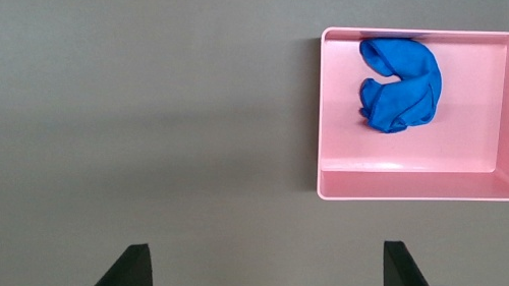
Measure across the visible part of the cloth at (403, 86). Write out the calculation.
True span ≈ 12.3 cm
Endpoints: (361, 86), (441, 86)
Span in the image = 441 − 361 = 80 px
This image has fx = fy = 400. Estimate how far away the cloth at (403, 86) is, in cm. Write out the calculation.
Depth = focal length × true span / span in the image = 400 × 12.3 / 80 = 61.5 cm
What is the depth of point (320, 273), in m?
0.694
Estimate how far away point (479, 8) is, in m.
0.630
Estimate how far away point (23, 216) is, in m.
0.669
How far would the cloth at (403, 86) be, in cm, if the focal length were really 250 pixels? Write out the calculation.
Depth = focal length × true span / span in the image = 250 × 12.3 / 80 = 38.4 cm
